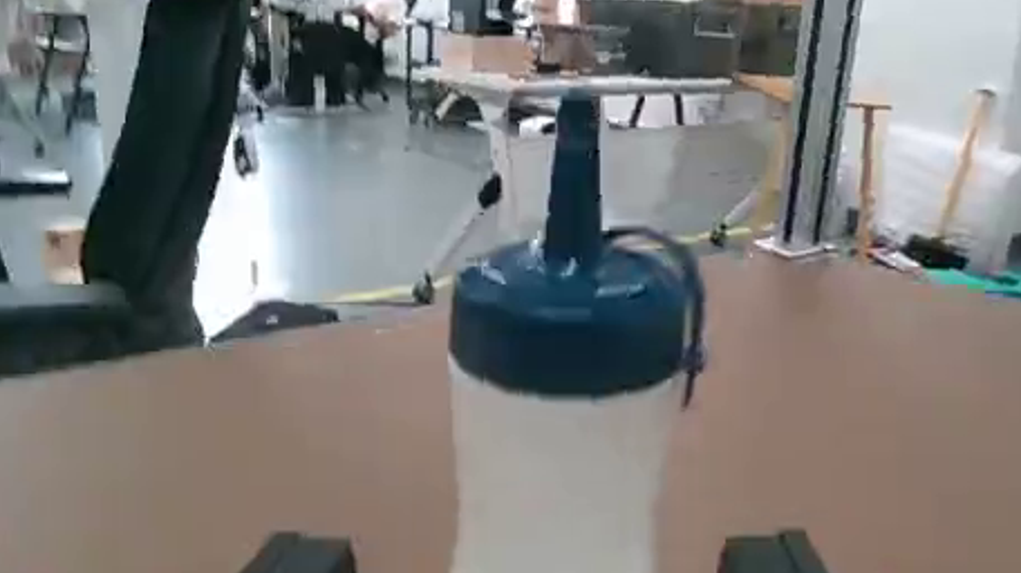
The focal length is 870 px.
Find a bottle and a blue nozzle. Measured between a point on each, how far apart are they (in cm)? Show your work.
Bottle: pixel (574, 357), depth ≈ 17.8 cm
Blue nozzle: pixel (574, 209), depth ≈ 19.4 cm
Offset across the image ≈ 3.1 cm
Depth offset = 19.4 − 17.8 = 1.6 cm
Straight-line distance = √(offset across the image² + depth offset²) = √(3.1² + 1.6²) = 3.5 cm
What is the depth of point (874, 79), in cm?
371.0
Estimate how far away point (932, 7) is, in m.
3.47
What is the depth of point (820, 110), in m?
0.80
